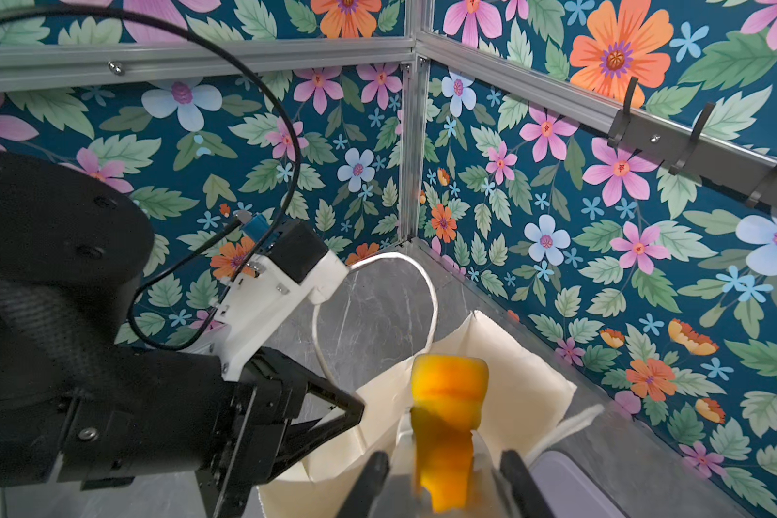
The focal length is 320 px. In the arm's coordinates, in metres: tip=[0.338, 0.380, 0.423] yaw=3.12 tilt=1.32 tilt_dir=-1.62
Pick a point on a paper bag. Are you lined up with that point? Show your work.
Paper bag: at (528, 396)
Where the gripper would land if it went straight down: (436, 472)
Gap right in the picture: about 0.090 m
Gap up in the picture: about 0.106 m
Picture right, in the arm's axes = (cos(yaw), sin(yaw)) = (cos(3.12), sin(3.12)) = (-1.000, 0.022)
Picture up, in the arm's axes = (-sin(yaw), cos(yaw)) = (-0.022, -1.000)
Move = gap right * picture right + gap up * picture up = 0.090 * (-1.000, 0.022) + 0.106 * (-0.022, -1.000) = (-0.092, -0.104) m
Goal = tip + move = (0.338, 0.380) + (-0.092, -0.104) = (0.246, 0.276) m
Length of the move = sqrt((-0.092)^2 + (-0.104)^2) = 0.139 m
Lined up (within 0.02 m)? 0.139 >= 0.02, so no
